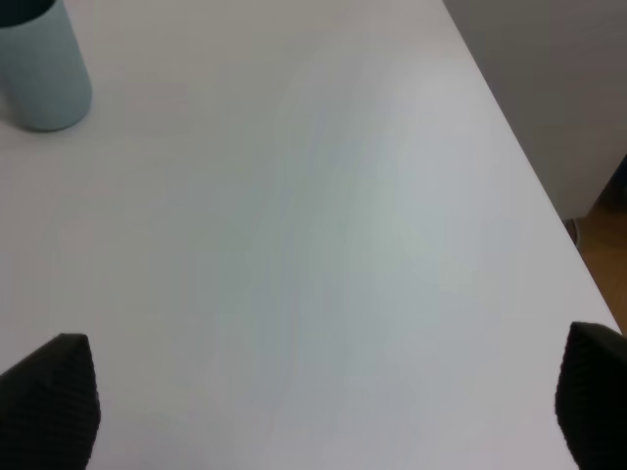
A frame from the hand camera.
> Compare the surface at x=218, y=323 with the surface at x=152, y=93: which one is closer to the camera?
The surface at x=218, y=323
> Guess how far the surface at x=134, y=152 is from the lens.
45.9 centimeters
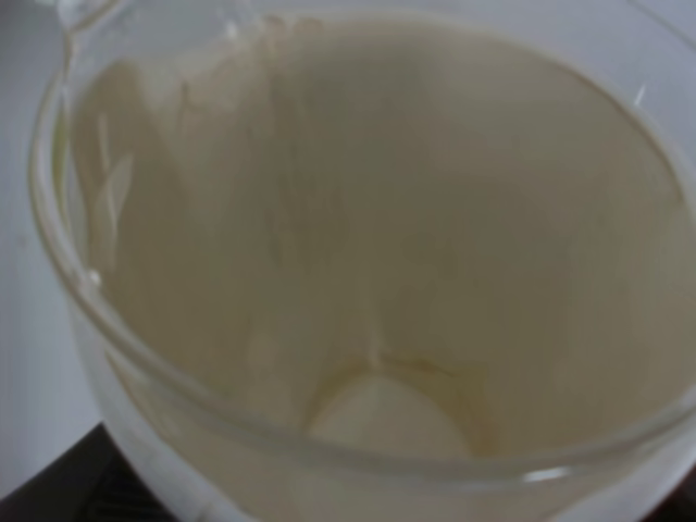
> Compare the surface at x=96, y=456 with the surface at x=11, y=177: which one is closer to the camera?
The surface at x=96, y=456
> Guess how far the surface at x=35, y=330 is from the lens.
26.8 centimeters
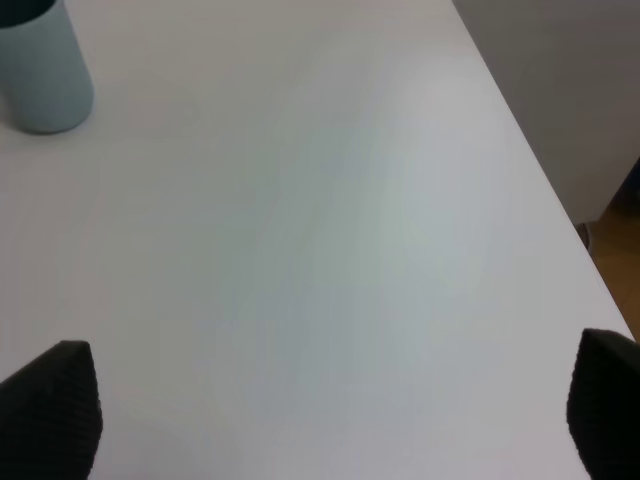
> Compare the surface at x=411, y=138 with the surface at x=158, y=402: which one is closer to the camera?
The surface at x=158, y=402
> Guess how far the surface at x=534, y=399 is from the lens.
36.2 centimeters
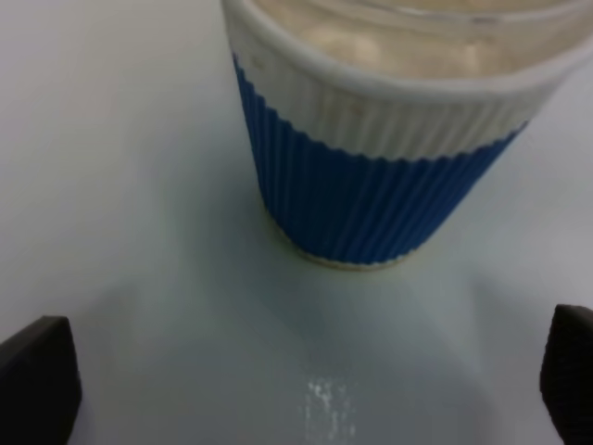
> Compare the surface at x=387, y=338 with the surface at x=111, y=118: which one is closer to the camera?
The surface at x=387, y=338
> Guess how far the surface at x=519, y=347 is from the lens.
15.5 centimeters
